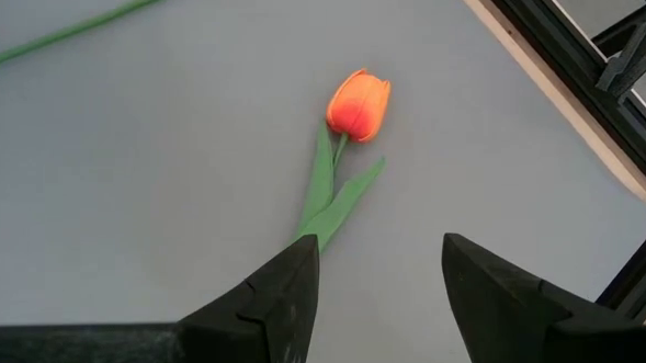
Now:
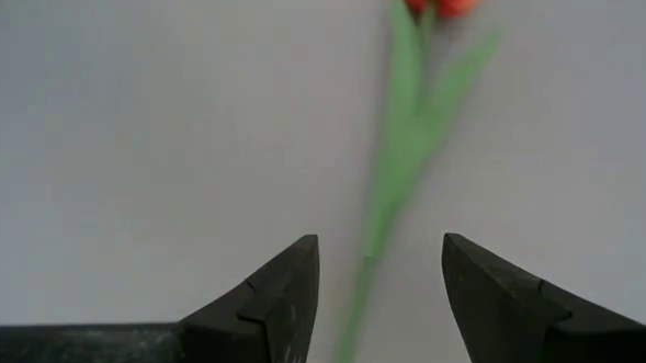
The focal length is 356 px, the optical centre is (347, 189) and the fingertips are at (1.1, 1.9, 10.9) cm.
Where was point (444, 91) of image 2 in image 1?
[349, 193]
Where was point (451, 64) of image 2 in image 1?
[356, 175]
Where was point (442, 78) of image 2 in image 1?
[349, 184]
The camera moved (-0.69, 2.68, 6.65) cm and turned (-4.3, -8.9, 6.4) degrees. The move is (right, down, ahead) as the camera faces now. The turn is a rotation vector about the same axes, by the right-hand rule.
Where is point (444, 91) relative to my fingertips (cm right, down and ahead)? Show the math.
In image 1: (349, 193)
Lens distortion: small
With the camera's turn undone = (349, 193) rotated by (4.3, 8.9, -6.4) degrees = (404, 163)
Parallax in y = 163 - 91 = 72 px
Pixels from centre = 163 - 189 = -26 px
Depth = (focal length * move down - pixels from centre * move ahead) / parallax = (356 * 2.68 - (-26) * 6.65) / 72 = (954.08 - (-172.9)) / 72 = 1126.98 / 72 = 15.7 cm
Right of the camera = (x - centre x) * depth / focal length = (444 - 347) * 15.7 / 356 = 4.3 cm
Down from the camera = (y - centre y) * depth / focal length = (91 - 189) * 15.7 / 356 = -4.3 cm
From the fingertips = (right, down, depth) - fingertips = (4.3, -4.3, 15.7) - (1.1, 1.9, 10.9) = (3.2, -6.2, 4.8) cm
If I closed now, would that point be between the fingertips? no
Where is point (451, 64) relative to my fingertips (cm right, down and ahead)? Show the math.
In image 1: (356, 175)
Lens distortion: small
With the camera's turn undone = (356, 175) rotated by (4.3, 8.9, -6.4) degrees = (409, 144)
Parallax in y = 144 - 64 = 80 px
Pixels from centre = 144 - 189 = -45 px
Depth = (focal length * move down - pixels from centre * move ahead) / parallax = (356 * 2.68 - (-45) * 6.65) / 80 = (954.08 - (-299.25)) / 80 = 1253.33 / 80 = 15.7 cm
Right of the camera = (x - centre x) * depth / focal length = (451 - 347) * 15.7 / 356 = 4.6 cm
Down from the camera = (y - centre y) * depth / focal length = (64 - 189) * 15.7 / 356 = -5.5 cm
From the fingertips = (right, down, depth) - fingertips = (4.6, -5.5, 15.7) - (1.1, 1.9, 10.9) = (3.5, -7.4, 4.8) cm
If I closed now, would that point be between the fingertips? no
